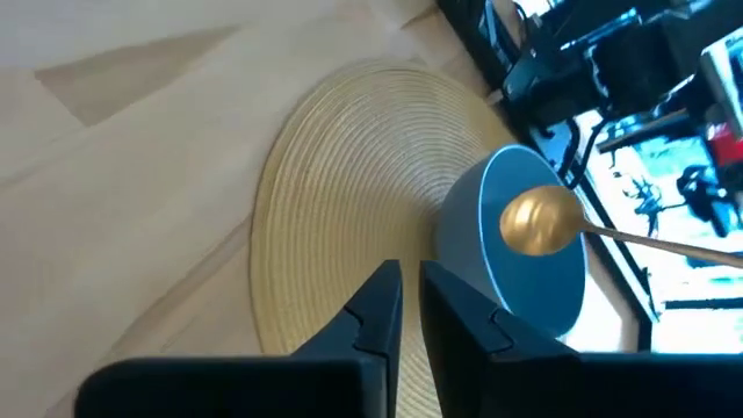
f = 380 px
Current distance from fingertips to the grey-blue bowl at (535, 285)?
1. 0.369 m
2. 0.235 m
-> 2
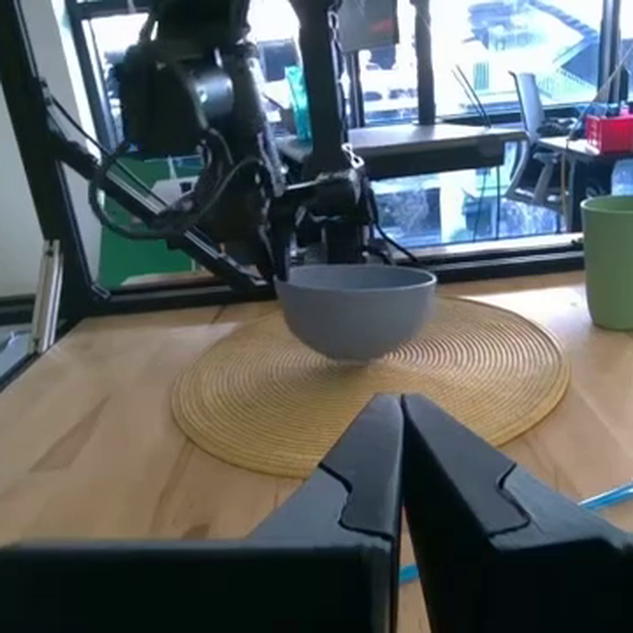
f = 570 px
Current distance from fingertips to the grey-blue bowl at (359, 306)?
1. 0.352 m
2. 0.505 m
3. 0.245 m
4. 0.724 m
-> 1
